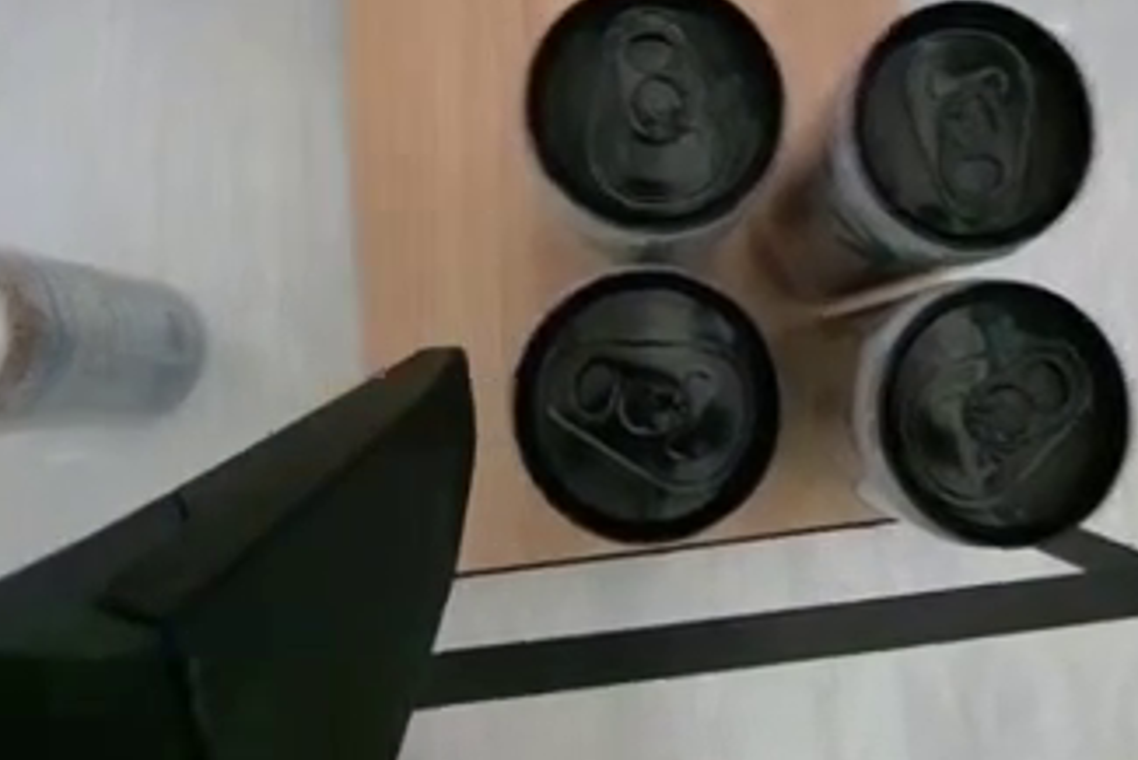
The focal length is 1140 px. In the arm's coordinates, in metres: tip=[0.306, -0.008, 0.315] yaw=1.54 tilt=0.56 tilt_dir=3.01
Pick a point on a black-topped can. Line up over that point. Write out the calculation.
Black-topped can: at (646, 404)
Spot straight below the gripper: (733, 436)
Offset right in the image: about -0.017 m
Offset up in the image: about 0.006 m
Image right, in the arm's axes = (cos(yaw), sin(yaw)) = (cos(1.54), sin(1.54)) = (0.031, 1.000)
Image up, in the arm's axes = (-sin(yaw), cos(yaw)) = (-1.000, 0.031)
Move = offset right * image right + offset up * image up = -0.017 * (0.031, 1.000) + 0.006 * (-1.000, 0.031) = (-0.007, -0.017) m
New position = tip + move = (0.306, -0.008) + (-0.007, -0.017) = (0.299, -0.025) m
Distance to move = sqrt((-0.007)^2 + (-0.017)^2) = 0.018 m
Lined up already (within 0.02 m)? 0.018 < 0.02, so yes
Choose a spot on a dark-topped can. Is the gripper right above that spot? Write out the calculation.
Dark-topped can: at (943, 176)
Spot straight below the gripper: (733, 436)
Offset right in the image: about 0.045 m
Offset up in the image: about 0.054 m
Image right, in the arm's axes = (cos(yaw), sin(yaw)) = (cos(1.54), sin(1.54)) = (0.031, 1.000)
Image up, in the arm's axes = (-sin(yaw), cos(yaw)) = (-1.000, 0.031)
Move = offset right * image right + offset up * image up = 0.045 * (0.031, 1.000) + 0.054 * (-1.000, 0.031) = (-0.053, 0.047) m
New position = tip + move = (0.306, -0.008) + (-0.053, 0.047) = (0.253, 0.039) m
Distance to move = sqrt((-0.053)^2 + 0.047^2) = 0.071 m
Lined up (within 0.02 m)? 0.071 >= 0.02, so no
